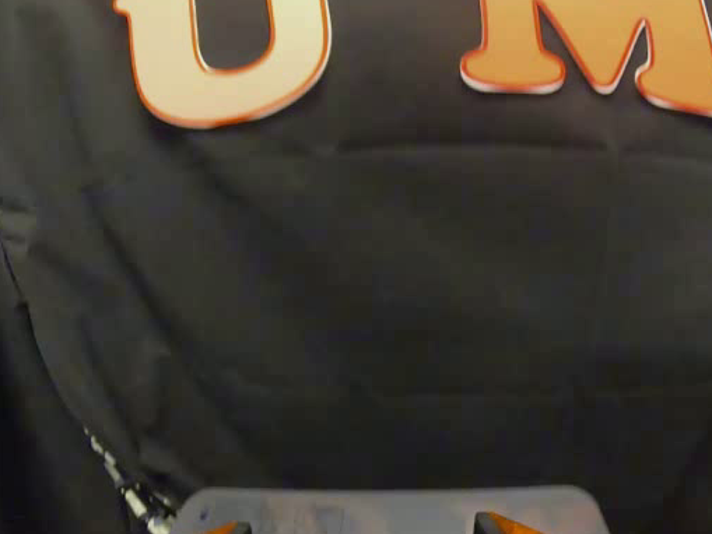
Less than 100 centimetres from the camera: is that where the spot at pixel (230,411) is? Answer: yes
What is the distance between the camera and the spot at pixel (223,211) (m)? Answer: 0.543 metres from the camera.
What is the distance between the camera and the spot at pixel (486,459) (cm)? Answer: 61.4 centimetres or so.
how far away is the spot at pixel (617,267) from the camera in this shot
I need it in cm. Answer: The camera is 48.8 centimetres from the spot at pixel (617,267).
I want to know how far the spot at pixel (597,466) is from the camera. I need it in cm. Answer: The depth is 58.9 centimetres.
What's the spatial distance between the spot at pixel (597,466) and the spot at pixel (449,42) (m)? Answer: roughly 0.729 metres
